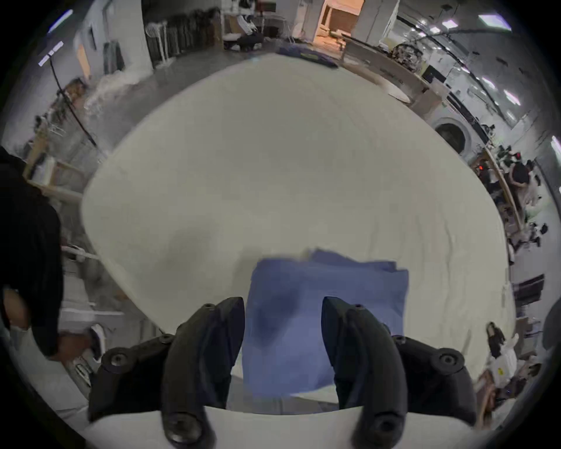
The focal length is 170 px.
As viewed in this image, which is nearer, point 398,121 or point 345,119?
point 345,119

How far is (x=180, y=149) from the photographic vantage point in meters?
0.252

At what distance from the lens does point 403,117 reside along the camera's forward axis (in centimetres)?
47.7

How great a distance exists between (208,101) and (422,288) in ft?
2.044

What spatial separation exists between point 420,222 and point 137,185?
571 mm

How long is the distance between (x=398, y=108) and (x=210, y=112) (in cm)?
78.8

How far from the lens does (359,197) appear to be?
0.886ft

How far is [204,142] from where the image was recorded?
0.859 feet

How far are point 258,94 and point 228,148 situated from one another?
207 mm

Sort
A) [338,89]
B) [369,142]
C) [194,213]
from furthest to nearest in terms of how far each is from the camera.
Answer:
[338,89]
[369,142]
[194,213]

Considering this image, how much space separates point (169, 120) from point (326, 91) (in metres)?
0.440

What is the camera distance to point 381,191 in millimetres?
285

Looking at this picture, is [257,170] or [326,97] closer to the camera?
[257,170]

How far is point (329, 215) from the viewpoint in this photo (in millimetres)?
249

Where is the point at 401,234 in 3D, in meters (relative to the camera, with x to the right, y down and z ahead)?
(0.229, 0.017, 0.263)

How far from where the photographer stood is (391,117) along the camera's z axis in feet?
1.414

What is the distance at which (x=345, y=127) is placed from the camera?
33.3 centimetres

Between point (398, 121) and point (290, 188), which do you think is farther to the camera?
point (398, 121)

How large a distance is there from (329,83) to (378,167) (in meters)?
0.386

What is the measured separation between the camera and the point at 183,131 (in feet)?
0.869

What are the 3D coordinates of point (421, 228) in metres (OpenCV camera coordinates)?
(0.306, 0.008, 0.279)

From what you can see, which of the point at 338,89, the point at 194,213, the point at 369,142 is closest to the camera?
the point at 194,213

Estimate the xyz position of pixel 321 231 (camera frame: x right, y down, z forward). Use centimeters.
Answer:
(6.1, 0.9, 24.2)
